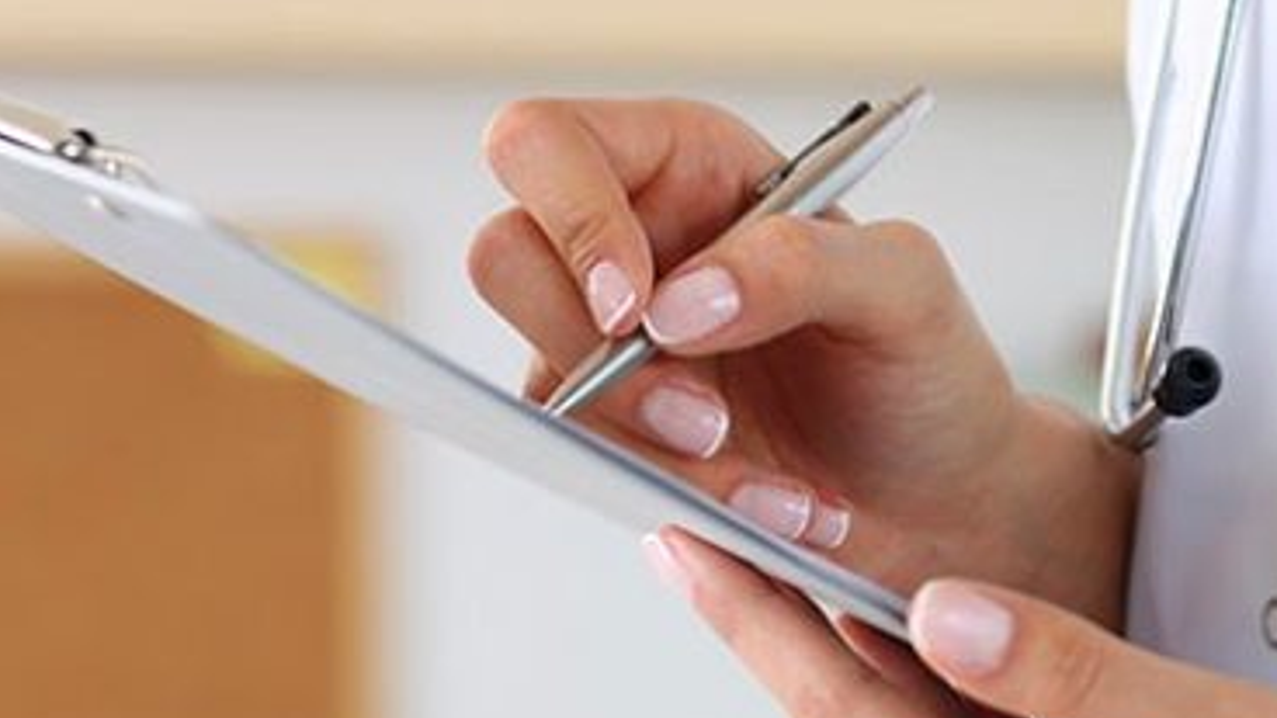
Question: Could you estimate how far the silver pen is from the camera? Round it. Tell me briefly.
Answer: Looks like 112 centimeters.

